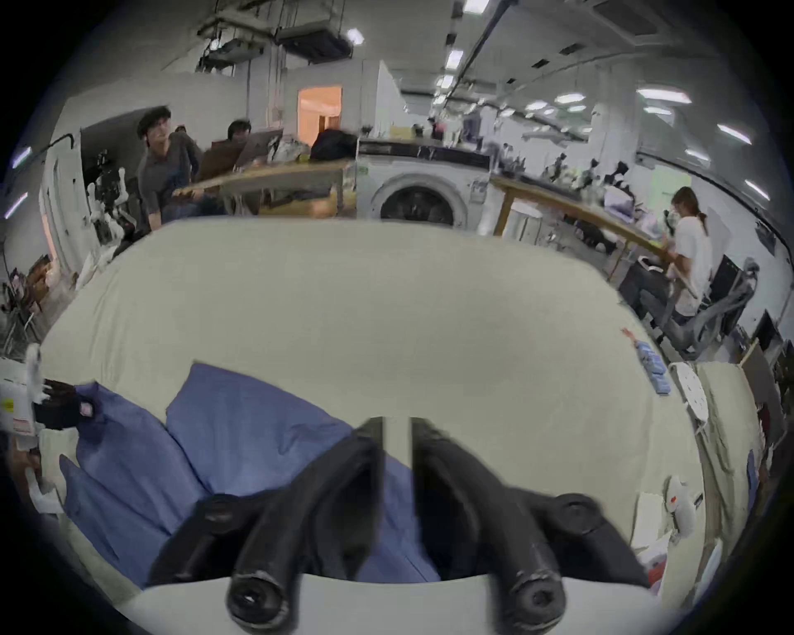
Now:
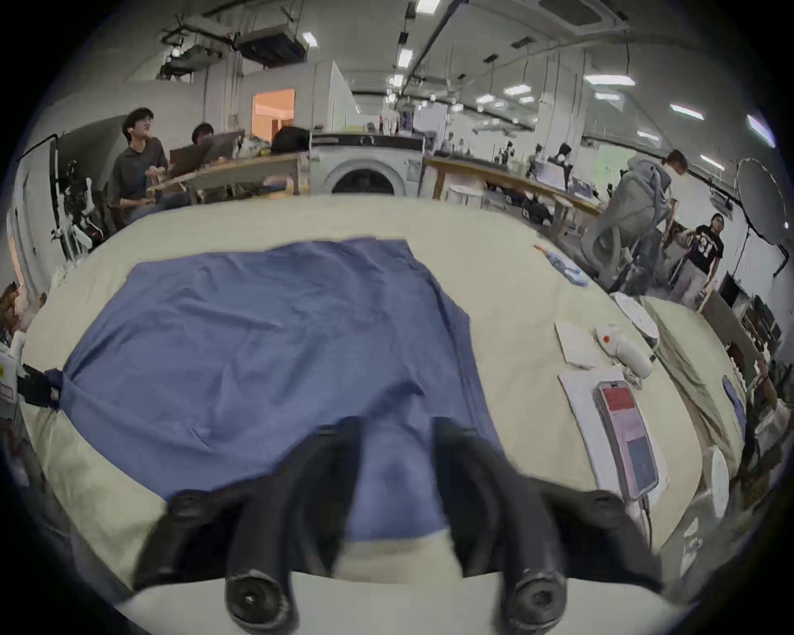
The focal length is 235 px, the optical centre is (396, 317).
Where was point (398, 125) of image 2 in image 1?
[461, 136]
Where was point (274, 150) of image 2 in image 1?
[314, 157]
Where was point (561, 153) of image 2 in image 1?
[618, 172]
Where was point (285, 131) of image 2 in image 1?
[328, 134]
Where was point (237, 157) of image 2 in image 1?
[273, 162]
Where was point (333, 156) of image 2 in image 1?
[383, 169]
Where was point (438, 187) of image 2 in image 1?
[504, 211]
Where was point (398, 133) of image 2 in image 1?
[460, 146]
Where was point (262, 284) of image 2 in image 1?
[285, 455]
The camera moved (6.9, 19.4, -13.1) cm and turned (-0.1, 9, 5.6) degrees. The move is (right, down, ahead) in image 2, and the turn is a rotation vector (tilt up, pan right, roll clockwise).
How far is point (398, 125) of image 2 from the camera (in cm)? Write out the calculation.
Match in image 1: (461, 136)
Lens distortion: too large to triangulate
Estimated depth ≈ 96.8 cm
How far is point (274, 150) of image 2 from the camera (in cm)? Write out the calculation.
Match in image 1: (314, 157)
Lens distortion: too large to triangulate
Estimated depth ≈ 92.3 cm
